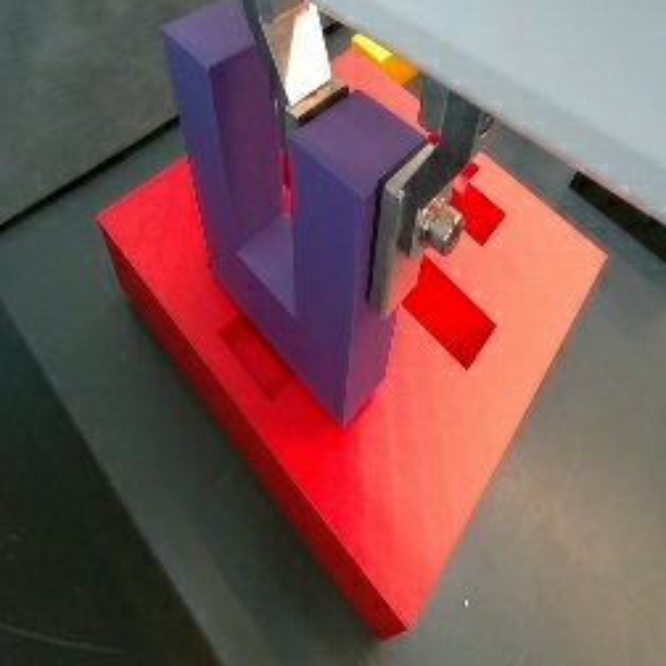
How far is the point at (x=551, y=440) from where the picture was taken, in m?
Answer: 0.273 meters
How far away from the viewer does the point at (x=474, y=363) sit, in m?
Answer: 0.227 meters
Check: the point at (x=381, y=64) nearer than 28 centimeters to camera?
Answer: No
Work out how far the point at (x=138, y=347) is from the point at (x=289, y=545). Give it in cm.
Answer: 13.4 centimeters
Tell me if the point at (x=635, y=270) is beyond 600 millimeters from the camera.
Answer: No
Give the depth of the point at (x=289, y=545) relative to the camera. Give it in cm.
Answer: 22.3 centimeters
